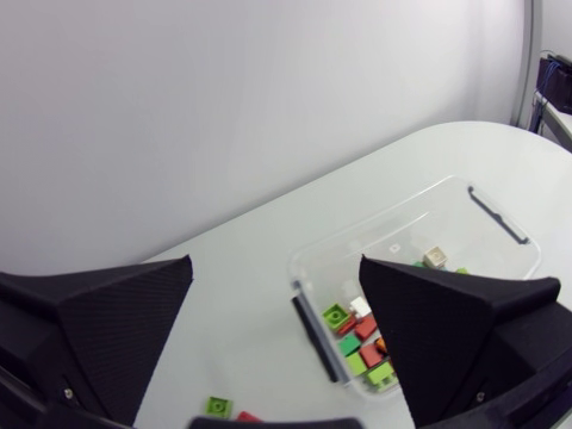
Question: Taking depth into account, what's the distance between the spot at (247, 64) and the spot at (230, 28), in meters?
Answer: 0.078

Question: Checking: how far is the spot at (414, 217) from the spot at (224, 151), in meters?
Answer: 0.370

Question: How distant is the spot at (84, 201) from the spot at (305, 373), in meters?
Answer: 0.503

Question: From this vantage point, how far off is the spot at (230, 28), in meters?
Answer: 0.372

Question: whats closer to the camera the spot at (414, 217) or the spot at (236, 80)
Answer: spot at (414, 217)

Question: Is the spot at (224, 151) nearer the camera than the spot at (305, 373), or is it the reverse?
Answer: spot at (305, 373)

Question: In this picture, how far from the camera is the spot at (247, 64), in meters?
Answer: 0.429

